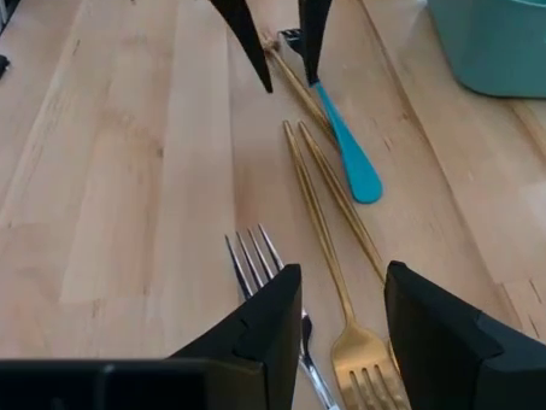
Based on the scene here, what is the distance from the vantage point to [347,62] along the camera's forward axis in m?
0.329

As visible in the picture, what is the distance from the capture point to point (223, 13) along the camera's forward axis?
0.736 ft

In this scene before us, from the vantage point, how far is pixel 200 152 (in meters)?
0.270

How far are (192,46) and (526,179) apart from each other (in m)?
0.285

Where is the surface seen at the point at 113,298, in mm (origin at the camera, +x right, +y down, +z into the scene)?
(-81, 48, 209)

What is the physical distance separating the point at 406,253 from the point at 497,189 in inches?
3.25

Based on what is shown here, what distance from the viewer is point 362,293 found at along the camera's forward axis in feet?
0.666

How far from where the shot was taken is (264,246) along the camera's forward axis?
223 millimetres

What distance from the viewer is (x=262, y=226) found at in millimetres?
232

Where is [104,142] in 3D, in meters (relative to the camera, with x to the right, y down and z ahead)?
(-0.114, -0.042, 0.279)

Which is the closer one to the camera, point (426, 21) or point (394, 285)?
point (394, 285)

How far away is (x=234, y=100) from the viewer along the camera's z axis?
11.88 inches

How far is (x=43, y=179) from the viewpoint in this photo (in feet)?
0.858

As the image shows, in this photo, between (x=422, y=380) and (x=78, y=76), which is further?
(x=78, y=76)

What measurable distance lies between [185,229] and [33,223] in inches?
3.49

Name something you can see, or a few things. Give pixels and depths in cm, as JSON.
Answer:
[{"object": "silver fork", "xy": [251, 259], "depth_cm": 21.8}]

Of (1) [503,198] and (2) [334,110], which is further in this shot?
(2) [334,110]

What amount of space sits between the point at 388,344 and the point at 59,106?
0.922ft
